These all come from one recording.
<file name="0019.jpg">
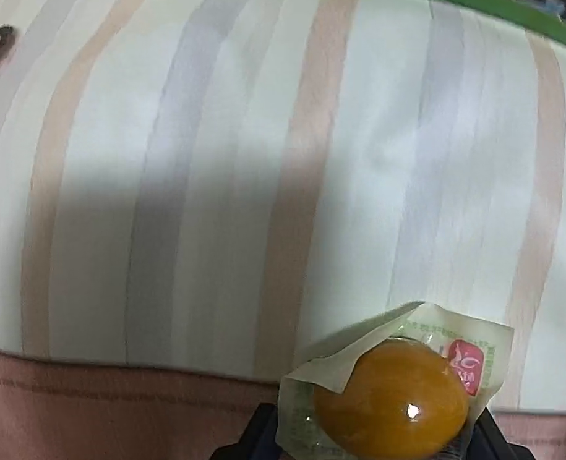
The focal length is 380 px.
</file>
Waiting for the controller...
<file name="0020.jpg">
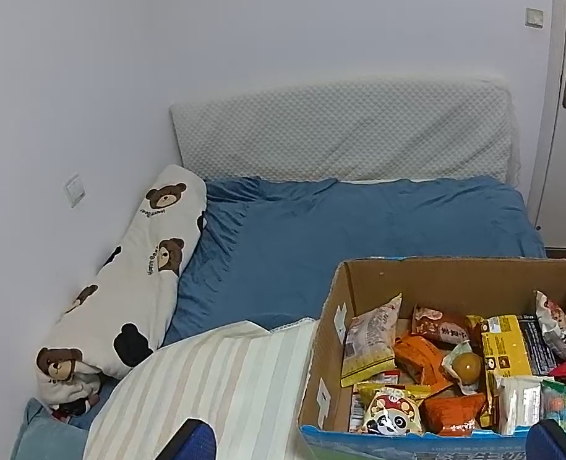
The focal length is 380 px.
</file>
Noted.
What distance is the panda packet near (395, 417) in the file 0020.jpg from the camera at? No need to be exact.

35 cm.

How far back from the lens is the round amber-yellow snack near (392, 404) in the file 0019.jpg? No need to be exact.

8 cm.

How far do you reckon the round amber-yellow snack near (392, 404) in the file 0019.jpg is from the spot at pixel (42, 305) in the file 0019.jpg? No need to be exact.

12 cm.

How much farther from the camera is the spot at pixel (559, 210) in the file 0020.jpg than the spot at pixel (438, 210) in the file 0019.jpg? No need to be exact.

151 cm.

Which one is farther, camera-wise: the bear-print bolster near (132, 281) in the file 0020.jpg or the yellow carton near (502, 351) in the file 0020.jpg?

The bear-print bolster.

